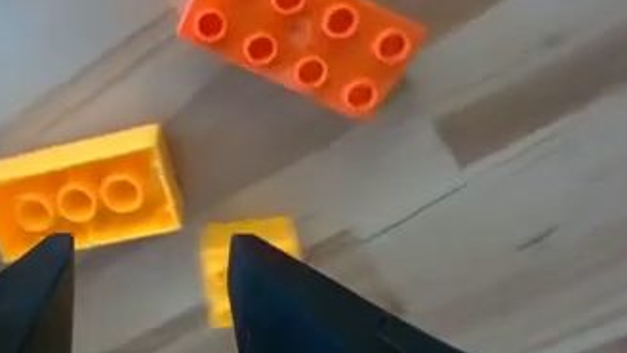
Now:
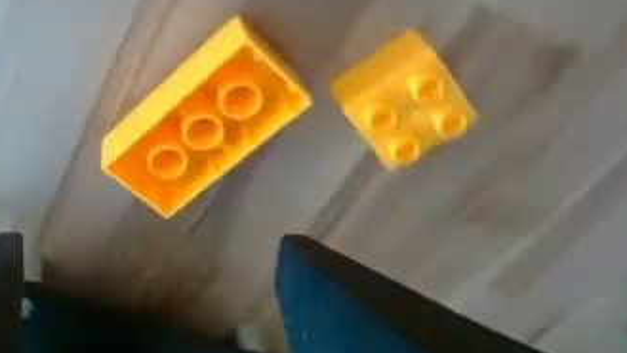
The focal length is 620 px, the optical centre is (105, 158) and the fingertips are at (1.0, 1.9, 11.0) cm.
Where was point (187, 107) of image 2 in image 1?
[73, 175]
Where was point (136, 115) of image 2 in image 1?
[29, 158]
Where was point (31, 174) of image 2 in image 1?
out of view
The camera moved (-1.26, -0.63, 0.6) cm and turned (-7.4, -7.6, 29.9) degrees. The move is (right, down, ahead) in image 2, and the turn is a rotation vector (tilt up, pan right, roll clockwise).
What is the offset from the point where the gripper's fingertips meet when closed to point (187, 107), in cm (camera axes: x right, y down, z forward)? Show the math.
Same point in image 1: (73, 175)
Lens distortion: small
Without the rotation = (73, 175) rotated by (7.4, 7.6, -29.9) degrees = (144, 91)
Shift in x = 144 - 187 = -43 px
Pixels from centre = 144 - 105 = 39 px
Depth = (focal length * move right - pixels from centre * move ahead) / shift = (620 * (-1.26) - 39 * 0.6) / (-43) = (-781.2 - 23.4) / (-43) = -804.6 / (-43) = 18.7 cm
Right of the camera = (x - centre x) * depth / focal length = (187 - 105) * 18.7 / 620 = 2.5 cm
Down from the camera = (y - centre y) * depth / focal length = (107 - 158) * 18.7 / 620 = -1.5 cm
Offset = (right, down, depth) - fingertips = (2.5, -1.5, 18.7) - (1.0, 1.9, 11.0) = (1.5, -3.4, 7.7) cm
Between the fingers? no
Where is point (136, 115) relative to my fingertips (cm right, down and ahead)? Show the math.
Same point in image 1: (29, 158)
Lens distortion: small
Without the rotation = (29, 158) rotated by (7.4, 7.6, -29.9) degrees = (97, 98)
Shift in x = 97 - 136 = -39 px
Pixels from centre = 97 - 105 = -8 px
Depth = (focal length * move right - pixels from centre * move ahead) / shift = (620 * (-1.26) - (-8) * 0.6) / (-39) = (-781.2 - (-4.8)) / (-39) = -776.4 / (-39) = 19.9 cm
Right of the camera = (x - centre x) * depth / focal length = (136 - 105) * 19.9 / 620 = 1.0 cm
Down from the camera = (y - centre y) * depth / focal length = (115 - 158) * 19.9 / 620 = -1.4 cm
Offset = (right, down, depth) - fingertips = (1.0, -1.4, 19.9) - (1.0, 1.9, 11.0) = (0.0, -3.3, 8.9) cm
Between the fingers? no
